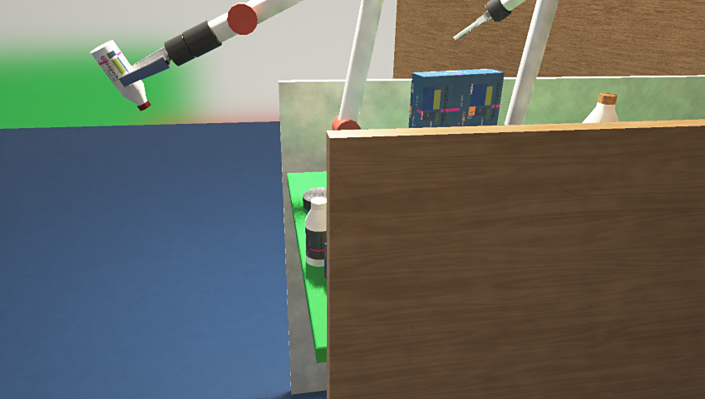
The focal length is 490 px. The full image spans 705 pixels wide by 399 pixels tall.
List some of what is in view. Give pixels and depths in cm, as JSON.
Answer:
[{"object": "bottle", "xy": [316, 232], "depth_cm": 89.2}]

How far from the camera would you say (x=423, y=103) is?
3.126 ft

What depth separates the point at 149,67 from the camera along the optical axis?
108.6 cm

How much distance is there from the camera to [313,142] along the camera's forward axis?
1.452 metres

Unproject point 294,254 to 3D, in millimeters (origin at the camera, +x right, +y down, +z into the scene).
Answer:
(-189, 181, 1594)

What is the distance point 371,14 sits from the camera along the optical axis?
1159mm

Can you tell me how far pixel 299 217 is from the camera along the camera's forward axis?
3.654 ft

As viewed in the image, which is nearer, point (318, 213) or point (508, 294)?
point (508, 294)

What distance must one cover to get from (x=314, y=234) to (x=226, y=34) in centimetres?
54.0

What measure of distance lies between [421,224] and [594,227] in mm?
169

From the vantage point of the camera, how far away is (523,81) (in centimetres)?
103.3

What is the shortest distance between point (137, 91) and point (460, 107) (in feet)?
2.420

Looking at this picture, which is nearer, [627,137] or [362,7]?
[627,137]

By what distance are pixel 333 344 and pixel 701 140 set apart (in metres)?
0.376

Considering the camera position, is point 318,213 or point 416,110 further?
point 416,110

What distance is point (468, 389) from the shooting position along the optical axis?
0.505 meters

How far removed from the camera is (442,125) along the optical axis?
3.245 feet

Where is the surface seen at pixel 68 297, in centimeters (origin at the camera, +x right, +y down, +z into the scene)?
(-137.4, 47.3, 236.2)
